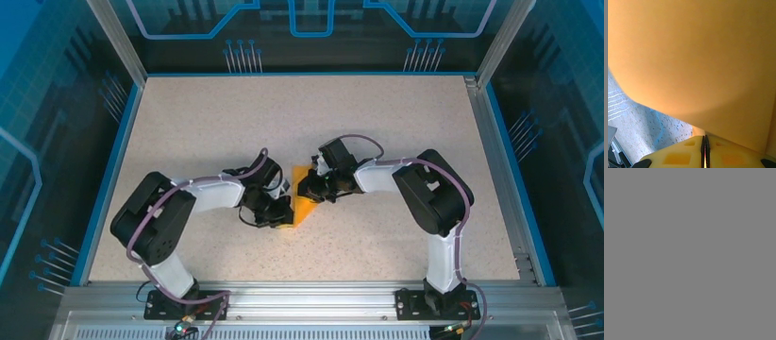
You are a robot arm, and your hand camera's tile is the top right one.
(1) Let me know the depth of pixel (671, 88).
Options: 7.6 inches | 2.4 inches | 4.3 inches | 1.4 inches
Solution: 4.3 inches
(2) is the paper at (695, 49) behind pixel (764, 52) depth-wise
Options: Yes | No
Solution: Yes
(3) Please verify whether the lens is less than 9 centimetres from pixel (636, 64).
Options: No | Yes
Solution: No
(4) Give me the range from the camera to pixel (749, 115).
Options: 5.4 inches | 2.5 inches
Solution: 2.5 inches
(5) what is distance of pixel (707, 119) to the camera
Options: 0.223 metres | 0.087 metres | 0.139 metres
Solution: 0.087 metres
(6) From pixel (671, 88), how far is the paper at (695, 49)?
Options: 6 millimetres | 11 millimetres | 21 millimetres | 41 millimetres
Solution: 41 millimetres
